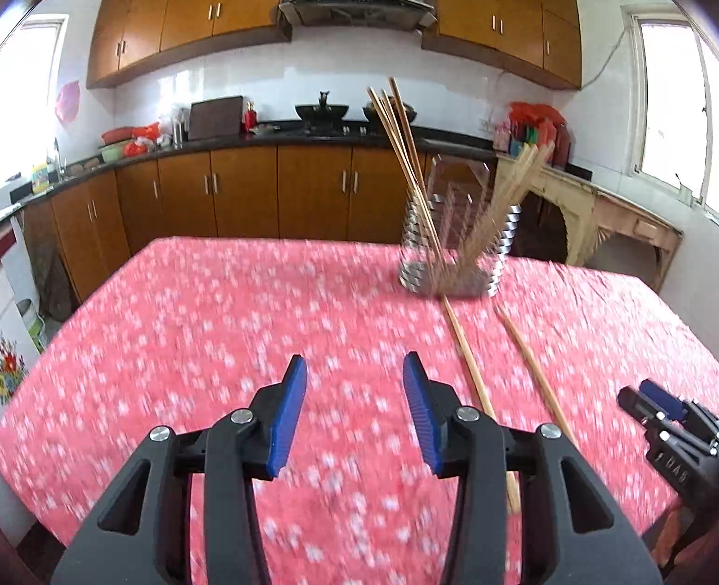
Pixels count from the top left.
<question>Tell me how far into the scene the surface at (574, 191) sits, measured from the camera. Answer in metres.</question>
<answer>0.725 metres.</answer>
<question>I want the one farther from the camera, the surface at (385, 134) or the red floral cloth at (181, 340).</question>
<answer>The surface at (385, 134).</answer>
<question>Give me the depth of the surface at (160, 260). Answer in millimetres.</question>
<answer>383 millimetres.</answer>
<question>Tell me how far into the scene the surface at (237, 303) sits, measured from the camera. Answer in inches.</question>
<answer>12.5 inches.</answer>
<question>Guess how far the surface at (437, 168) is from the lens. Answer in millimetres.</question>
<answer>340 millimetres.</answer>
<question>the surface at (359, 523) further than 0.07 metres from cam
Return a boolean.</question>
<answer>True</answer>
